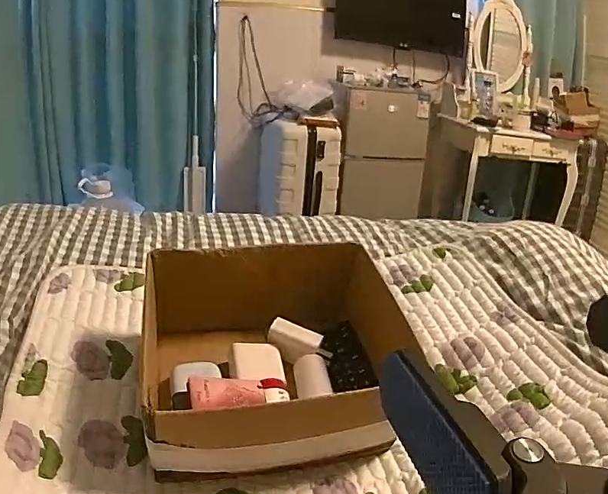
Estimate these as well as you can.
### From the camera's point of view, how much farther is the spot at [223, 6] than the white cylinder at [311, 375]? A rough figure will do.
~1582 mm

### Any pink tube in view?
yep

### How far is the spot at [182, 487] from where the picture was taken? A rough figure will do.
~339 mm

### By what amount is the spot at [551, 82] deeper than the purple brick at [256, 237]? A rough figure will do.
There isn't a purple brick in this view.

